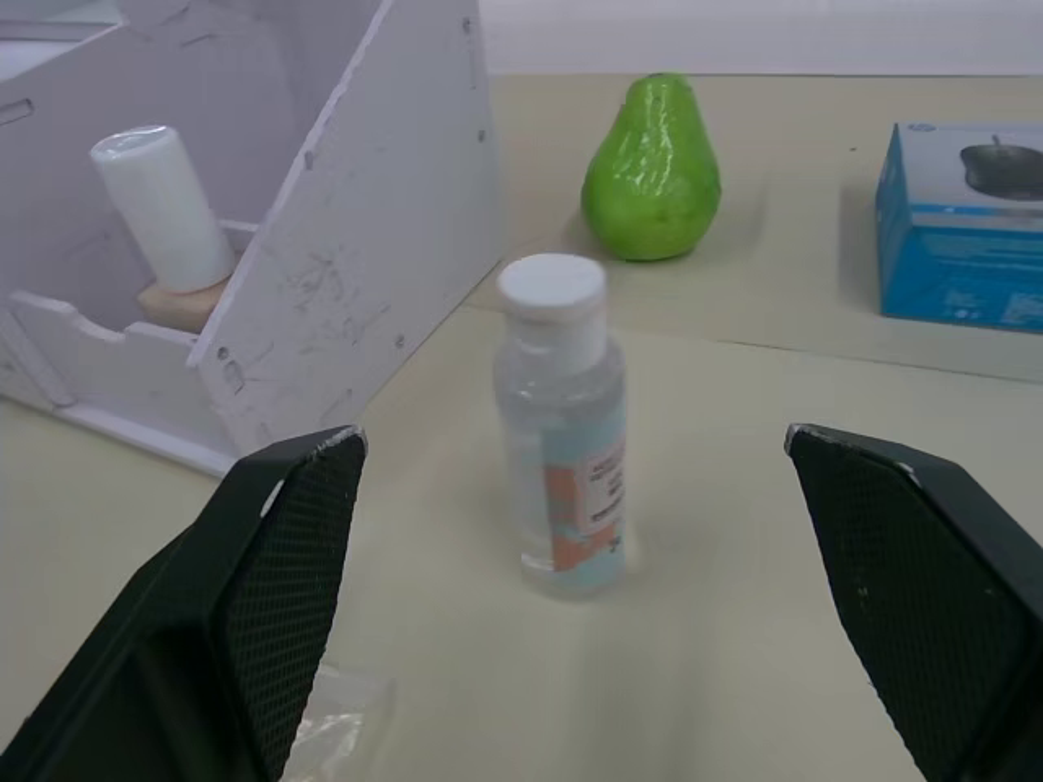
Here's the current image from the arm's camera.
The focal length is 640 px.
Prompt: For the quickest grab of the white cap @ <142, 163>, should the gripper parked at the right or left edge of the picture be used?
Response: left

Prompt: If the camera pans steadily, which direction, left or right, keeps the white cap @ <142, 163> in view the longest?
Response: left

